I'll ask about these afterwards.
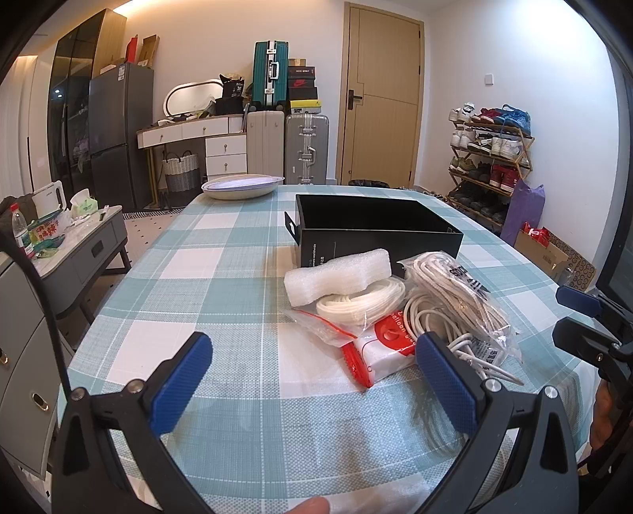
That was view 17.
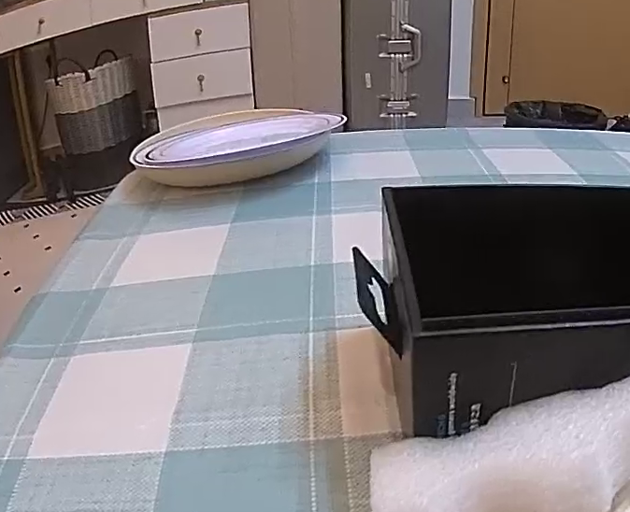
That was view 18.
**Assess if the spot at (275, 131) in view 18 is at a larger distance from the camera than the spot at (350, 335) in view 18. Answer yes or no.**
yes

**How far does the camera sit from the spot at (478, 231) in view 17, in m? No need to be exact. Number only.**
0.5

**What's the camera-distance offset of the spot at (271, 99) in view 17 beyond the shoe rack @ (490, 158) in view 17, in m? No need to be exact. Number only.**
0.4

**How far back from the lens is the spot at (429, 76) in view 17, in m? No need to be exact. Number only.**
1.9

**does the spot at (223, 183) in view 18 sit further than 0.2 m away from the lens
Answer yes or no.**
yes

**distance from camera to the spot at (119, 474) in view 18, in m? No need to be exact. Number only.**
0.2

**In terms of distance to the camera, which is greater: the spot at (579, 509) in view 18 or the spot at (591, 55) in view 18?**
spot at (591, 55) in view 18

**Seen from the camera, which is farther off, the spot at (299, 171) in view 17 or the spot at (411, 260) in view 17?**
spot at (299, 171) in view 17

